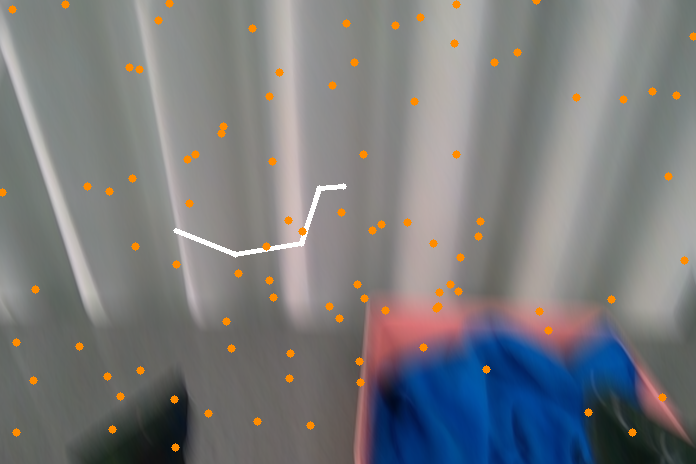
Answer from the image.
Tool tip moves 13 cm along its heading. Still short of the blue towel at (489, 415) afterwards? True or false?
true
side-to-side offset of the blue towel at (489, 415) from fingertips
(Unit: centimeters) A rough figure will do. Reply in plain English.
Lining my fingers up with the blue towel at (489, 415) takes a sideways move of 13 cm right.
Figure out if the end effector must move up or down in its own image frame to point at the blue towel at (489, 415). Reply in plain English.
Judging by the wrist camera, the tool tip reaches alignment with the blue towel at (489, 415) by moving down.
